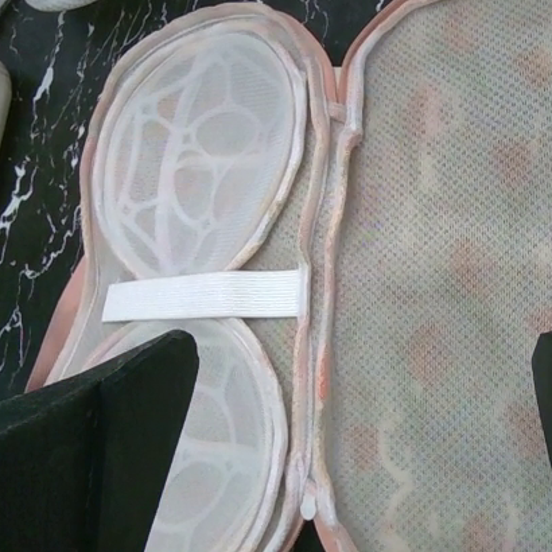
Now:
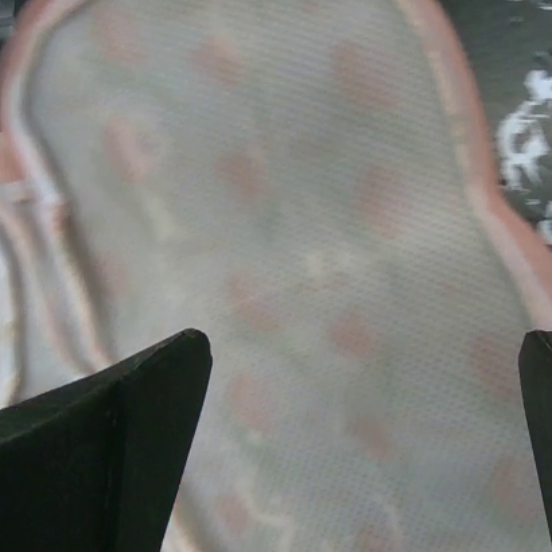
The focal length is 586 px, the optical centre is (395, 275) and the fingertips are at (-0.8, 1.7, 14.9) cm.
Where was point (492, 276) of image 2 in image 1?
out of view
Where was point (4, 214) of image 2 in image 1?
[317, 121]
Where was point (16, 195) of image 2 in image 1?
[332, 112]
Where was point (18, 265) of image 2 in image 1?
[306, 162]
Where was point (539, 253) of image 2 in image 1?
out of view
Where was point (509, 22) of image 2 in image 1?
out of view
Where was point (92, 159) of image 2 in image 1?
[396, 111]
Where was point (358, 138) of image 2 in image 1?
out of view
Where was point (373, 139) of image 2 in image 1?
out of view
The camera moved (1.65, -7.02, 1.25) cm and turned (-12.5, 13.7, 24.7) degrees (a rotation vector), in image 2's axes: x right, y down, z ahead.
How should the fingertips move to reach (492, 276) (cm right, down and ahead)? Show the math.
Same point in image 1: out of view, so can't triangulate
Depth by eye ≈ 21.8 cm
Right of the camera = (x − centre x) × depth ÷ focal length = (492 − 395) × 21.8 ÷ 586 = 3.6 cm
Down from the camera = (y − centre y) × depth ÷ focal length = (276 − 275) × 21.8 ÷ 586 = 0.0 cm
Offset = (right, down, depth) − fingertips = (3.6, 0.0, 21.8) − (-0.8, 1.7, 14.9) = (4.4, -1.7, 6.9) cm
Between the fingers? no
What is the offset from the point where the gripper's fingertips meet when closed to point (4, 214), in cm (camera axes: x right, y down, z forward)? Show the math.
Same point in image 1: (317, 121)
Lens distortion: small
Without the rotation = (317, 121) rotated by (12.5, -13.7, -24.7) degrees = (58, 48)
Disparity in y = 48 − 214 = -166 px
Pixels from centre = 48 − 275 = -227 px
Depth = (focal length × move down − pixels from centre × move ahead) ÷ disparity = (586 × (-7.02) − (-227) × 1.25) ÷ (-166) = (-4113.72 − (-283.75)) ÷ (-166) = -3829.97 ÷ (-166) = 23.1 cm
Right of the camera ≈ -15.6 cm
Down from the camera ≈ -2.4 cm
Offset = (right, down, depth) − fingertips = (-15.6, -2.4, 23.1) − (-0.8, 1.7, 14.9) = (-14.8, -4.1, 8.2) cm
Between the fingers? no
